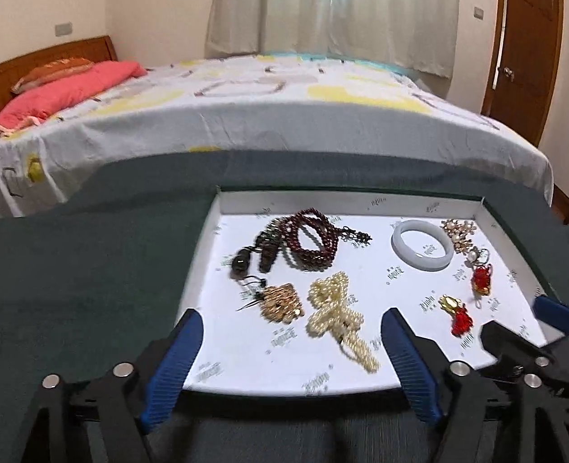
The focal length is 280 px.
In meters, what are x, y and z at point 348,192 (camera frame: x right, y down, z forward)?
(0.069, -0.043, 0.295)

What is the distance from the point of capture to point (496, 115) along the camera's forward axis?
1620mm

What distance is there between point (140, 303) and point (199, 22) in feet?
6.618

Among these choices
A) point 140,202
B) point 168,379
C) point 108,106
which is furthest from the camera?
point 108,106

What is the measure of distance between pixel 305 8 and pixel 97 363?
1925 mm

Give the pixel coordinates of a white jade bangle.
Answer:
(422,244)

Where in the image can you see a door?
[523, 40]

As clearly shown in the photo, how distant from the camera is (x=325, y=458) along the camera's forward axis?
0.405ft

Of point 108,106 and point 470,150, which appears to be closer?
point 470,150

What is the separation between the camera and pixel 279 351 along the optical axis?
182 millimetres

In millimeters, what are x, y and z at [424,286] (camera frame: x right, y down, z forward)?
(127, 50, 227)

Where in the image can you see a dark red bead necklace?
(311,239)

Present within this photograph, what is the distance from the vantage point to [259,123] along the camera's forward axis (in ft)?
1.609

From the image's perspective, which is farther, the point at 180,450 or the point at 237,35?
the point at 237,35

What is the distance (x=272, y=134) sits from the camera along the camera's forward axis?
1.625ft

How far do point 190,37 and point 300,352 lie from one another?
2.093 m

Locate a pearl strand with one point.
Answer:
(338, 316)

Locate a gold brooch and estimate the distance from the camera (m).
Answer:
(279, 304), 0.206 m

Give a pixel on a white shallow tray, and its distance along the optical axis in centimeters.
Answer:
(248, 356), 17.9 centimeters

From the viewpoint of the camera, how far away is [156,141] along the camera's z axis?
1.673 ft

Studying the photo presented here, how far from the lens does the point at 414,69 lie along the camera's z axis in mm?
1501

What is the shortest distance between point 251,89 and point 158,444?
0.680 metres

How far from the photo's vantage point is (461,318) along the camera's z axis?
189 mm
